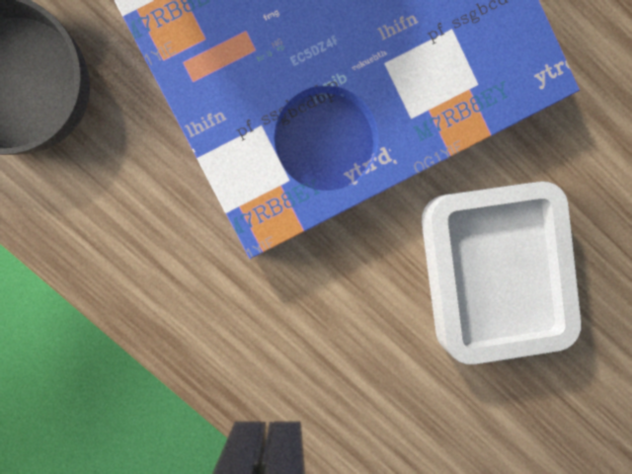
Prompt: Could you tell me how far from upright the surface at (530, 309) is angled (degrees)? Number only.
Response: 90

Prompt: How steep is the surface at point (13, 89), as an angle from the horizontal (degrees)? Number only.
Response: 0

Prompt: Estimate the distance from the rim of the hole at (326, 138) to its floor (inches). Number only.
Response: 0.5

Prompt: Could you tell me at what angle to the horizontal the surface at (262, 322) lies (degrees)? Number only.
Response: 0

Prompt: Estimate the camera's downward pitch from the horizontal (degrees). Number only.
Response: 86

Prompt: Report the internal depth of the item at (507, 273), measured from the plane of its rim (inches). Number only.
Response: 0.3

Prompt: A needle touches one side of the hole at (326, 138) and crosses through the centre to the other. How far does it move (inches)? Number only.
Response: 1.8

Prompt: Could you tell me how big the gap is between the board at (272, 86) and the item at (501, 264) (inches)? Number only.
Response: 0.6

